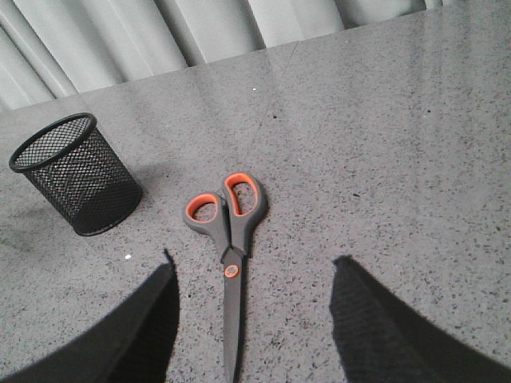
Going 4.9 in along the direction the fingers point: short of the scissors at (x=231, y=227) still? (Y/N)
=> Y
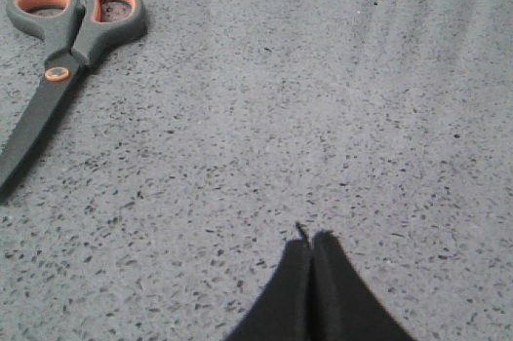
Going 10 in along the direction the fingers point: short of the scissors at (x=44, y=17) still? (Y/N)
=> N
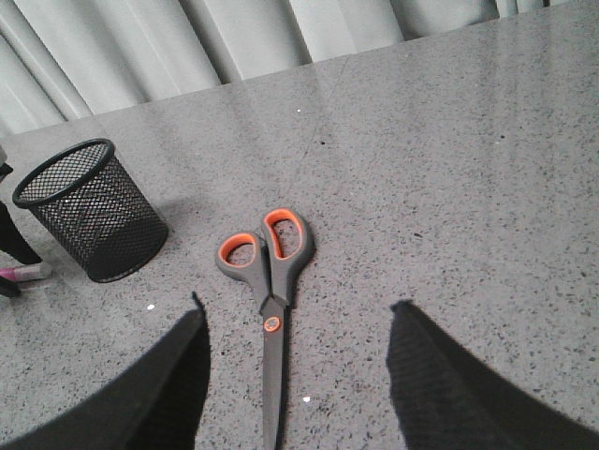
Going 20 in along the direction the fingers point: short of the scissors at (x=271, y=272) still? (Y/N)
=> N
